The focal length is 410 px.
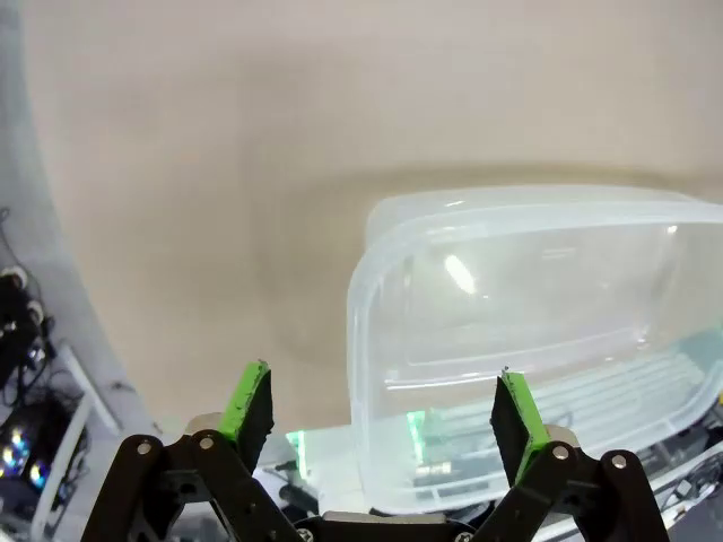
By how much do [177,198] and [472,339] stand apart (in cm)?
23.5

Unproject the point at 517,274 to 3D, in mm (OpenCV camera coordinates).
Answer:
(115, -1, 286)

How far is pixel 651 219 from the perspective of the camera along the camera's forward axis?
181 millimetres

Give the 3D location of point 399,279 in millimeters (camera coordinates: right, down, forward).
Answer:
(26, 2, 276)

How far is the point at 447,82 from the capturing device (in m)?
0.219

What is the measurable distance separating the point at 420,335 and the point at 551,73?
207mm

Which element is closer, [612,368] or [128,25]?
[128,25]

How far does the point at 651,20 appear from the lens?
0.202 m

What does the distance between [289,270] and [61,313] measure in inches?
51.34

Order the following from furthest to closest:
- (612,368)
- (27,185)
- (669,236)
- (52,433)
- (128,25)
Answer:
(52,433) → (27,185) → (612,368) → (669,236) → (128,25)

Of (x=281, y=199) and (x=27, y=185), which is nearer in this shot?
(x=281, y=199)

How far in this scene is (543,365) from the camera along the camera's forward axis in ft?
1.105

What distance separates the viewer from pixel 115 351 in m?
0.279

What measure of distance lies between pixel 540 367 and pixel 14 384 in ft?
5.446

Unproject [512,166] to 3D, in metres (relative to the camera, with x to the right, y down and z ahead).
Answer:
(0.098, -0.072, 0.247)

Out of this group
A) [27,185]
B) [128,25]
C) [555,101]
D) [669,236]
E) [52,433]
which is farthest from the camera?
[52,433]

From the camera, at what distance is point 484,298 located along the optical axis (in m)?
0.292

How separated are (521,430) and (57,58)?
30.6cm

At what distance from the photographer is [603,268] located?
294mm

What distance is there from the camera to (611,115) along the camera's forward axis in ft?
0.773

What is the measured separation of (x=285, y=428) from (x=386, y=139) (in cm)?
25.1

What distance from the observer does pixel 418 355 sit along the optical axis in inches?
12.22

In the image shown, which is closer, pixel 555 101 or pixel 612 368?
pixel 555 101
